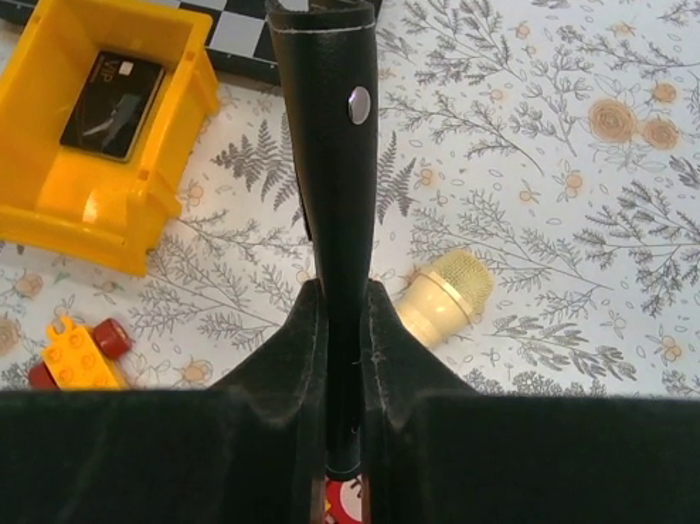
the dark credit card at pixel [122, 84] longest visible dimension	0.08 metres
the dark credit card at pixel [122, 84] physical width	0.06 metres
depth to the yellow bin at pixel [47, 194]	0.42 metres
the yellow bin at pixel [47, 194] ↔ the dark credit card at pixel [122, 84] distance	0.10 metres
the dark credit card at pixel [122, 84] z distance from camera	0.44 metres
